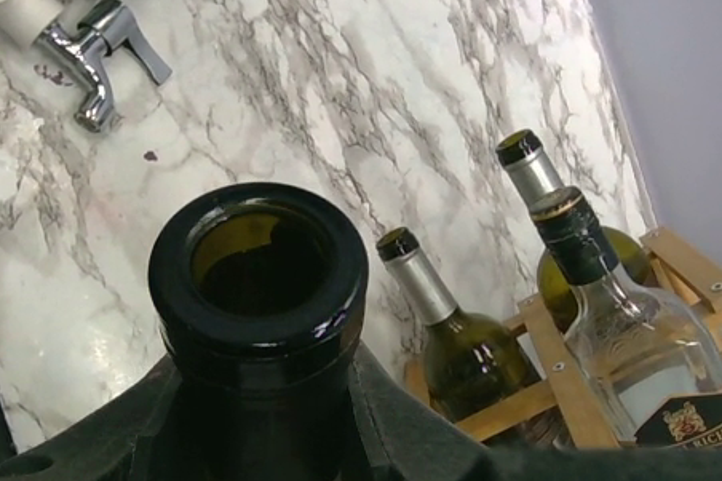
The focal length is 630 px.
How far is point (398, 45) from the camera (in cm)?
57.7
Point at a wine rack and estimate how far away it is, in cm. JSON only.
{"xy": [686, 272], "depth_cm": 40.2}
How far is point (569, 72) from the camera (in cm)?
69.9
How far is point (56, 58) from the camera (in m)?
0.419
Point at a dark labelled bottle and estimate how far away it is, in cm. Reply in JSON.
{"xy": [476, 363], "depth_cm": 44.8}
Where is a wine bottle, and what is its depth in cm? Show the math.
Position in the image: (649, 360)
Edges: (577, 360), (682, 303)
Span in pixels = √((682 − 577)² + (360 − 303)²) = 119 px
Actual span ≈ 6.1 cm
Distance = focal length × actual span / span in pixels = 630 × 6.1 / 119 = 32.3 cm
